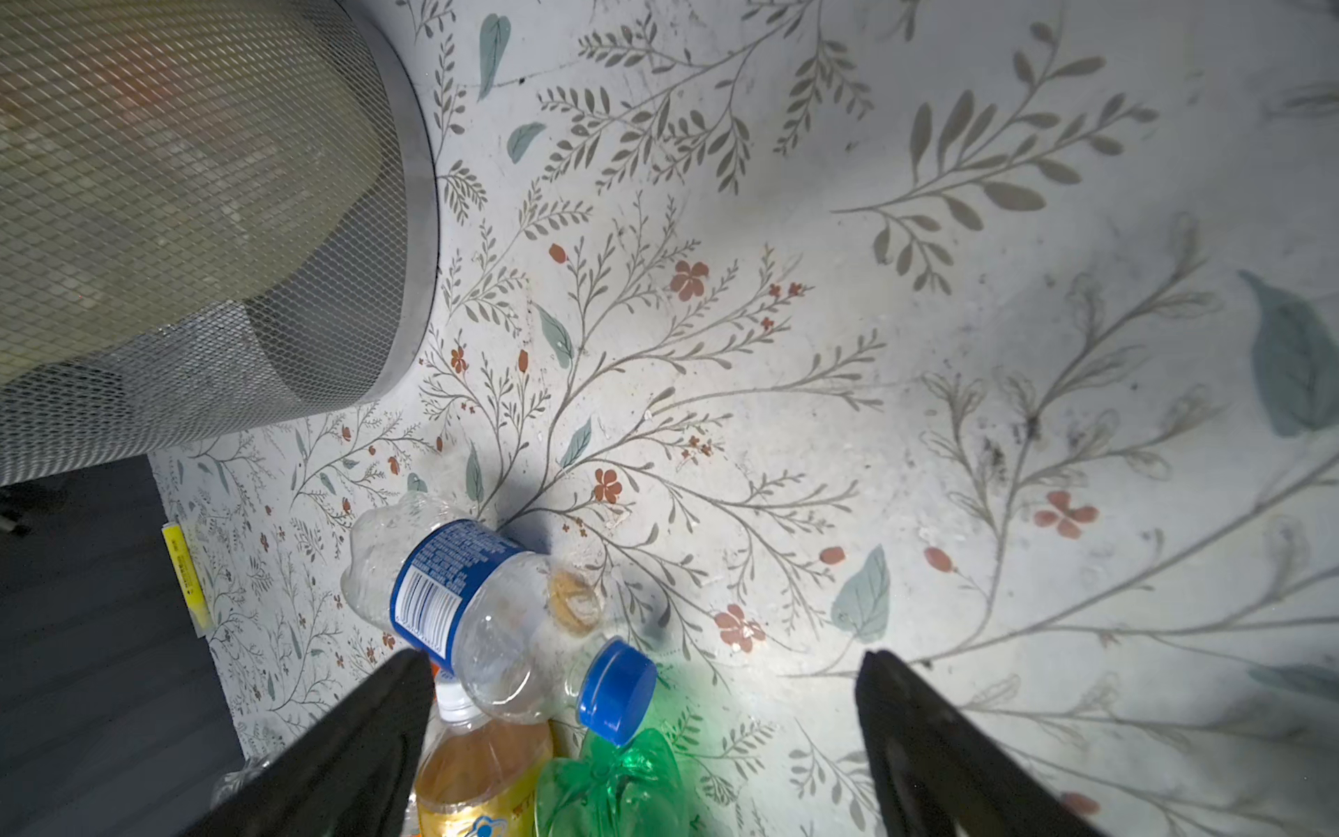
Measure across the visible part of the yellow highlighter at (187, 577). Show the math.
Real size: about 12.8 cm
Edges: (169, 523), (206, 632)
Apparent size = sqrt((206 - 169)^2 + (632 - 523)^2) = 115 px
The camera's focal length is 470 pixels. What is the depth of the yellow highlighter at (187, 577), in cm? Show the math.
Distance from the camera = focal length * real size / apparent size = 470 * 12.8 / 115 = 52.3 cm
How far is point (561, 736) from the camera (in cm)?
25.1
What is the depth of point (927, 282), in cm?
13.3
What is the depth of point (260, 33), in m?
0.179
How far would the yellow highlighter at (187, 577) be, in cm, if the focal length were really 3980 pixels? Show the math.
Distance from the camera = focal length * real size / apparent size = 3980 * 12.8 / 115 = 443.0 cm
